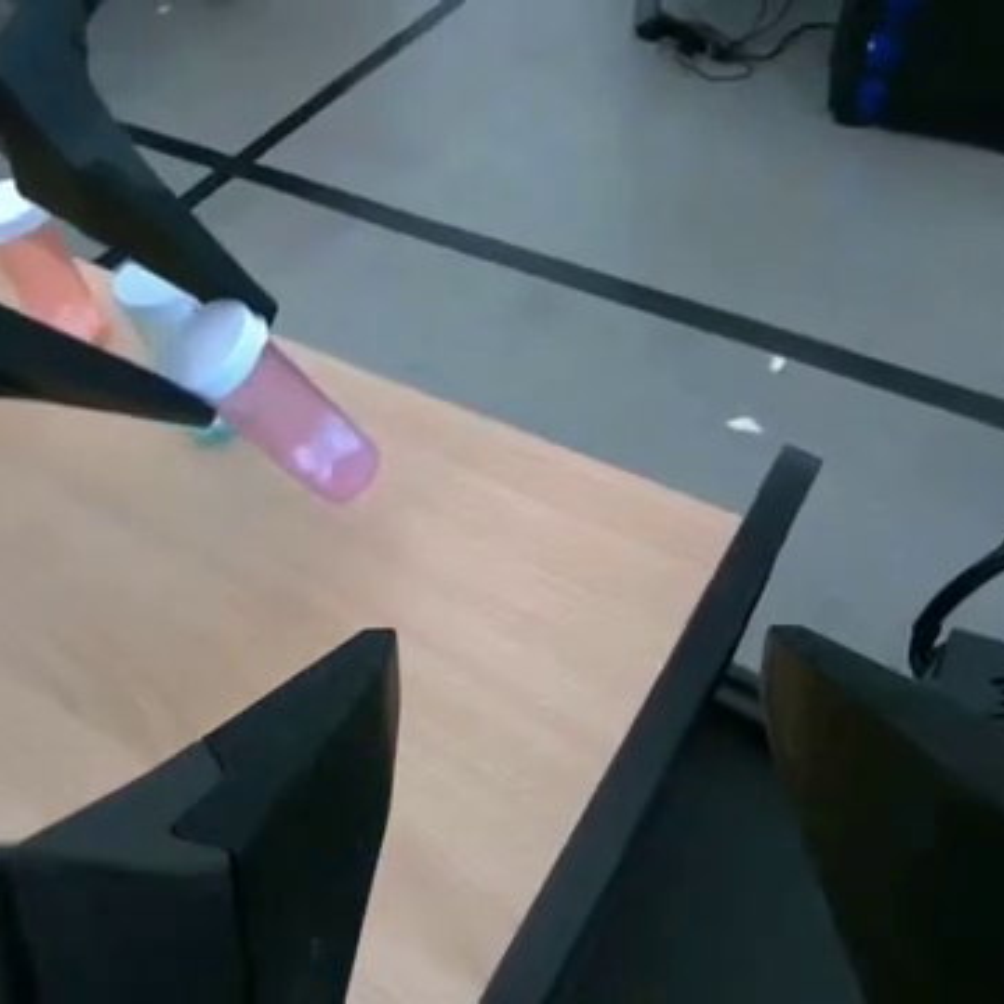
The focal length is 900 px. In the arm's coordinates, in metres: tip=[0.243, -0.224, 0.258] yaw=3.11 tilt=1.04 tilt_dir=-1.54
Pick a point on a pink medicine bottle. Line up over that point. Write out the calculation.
Pink medicine bottle: pixel (271, 408)
Where the gripper would land: (593, 914)
Error right in the picture ≈ -0.073 m
Error up in the picture ≈ 0.108 m
Picture right, in the arm's axes = (cos(yaw), sin(yaw)) = (cos(3.11), sin(3.11)) = (-1.000, 0.032)
Picture up, in the arm's axes = (-sin(yaw), cos(yaw)) = (-0.032, -1.000)
Move = error right · picture right + error up · picture up = -0.073 · (-1.000, 0.032) + 0.108 · (-0.032, -1.000) = (0.070, -0.110) m
Target = tip + move = (0.243, -0.224) + (0.070, -0.110) = (0.313, -0.334) m
Length of the move = √(0.070² + (-0.110)²) = 0.130 m
Lined up already (within 0.02 m)? 0.130 ≥ 0.02, so no
